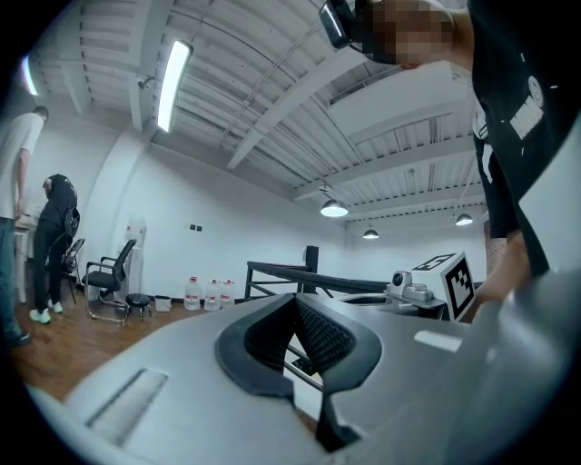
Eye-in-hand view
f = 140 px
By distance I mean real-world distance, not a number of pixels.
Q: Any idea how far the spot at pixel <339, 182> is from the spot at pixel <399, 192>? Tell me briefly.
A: Best guess: 1.95 m.
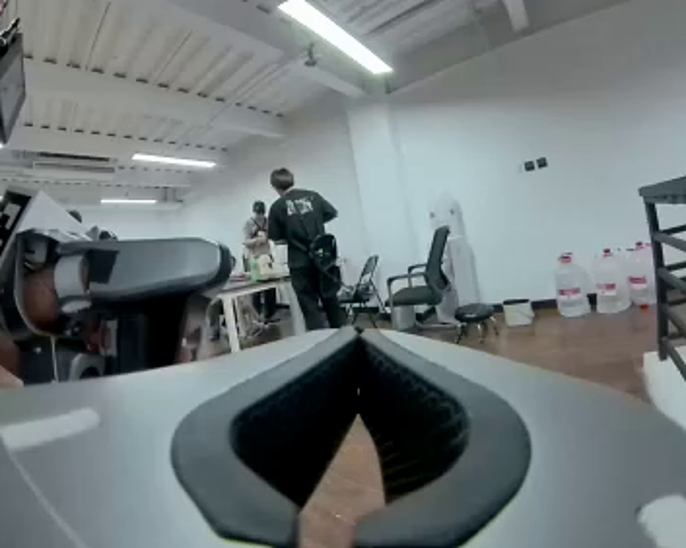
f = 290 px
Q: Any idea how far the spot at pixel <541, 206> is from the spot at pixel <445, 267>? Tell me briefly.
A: Best guess: 0.98 m.
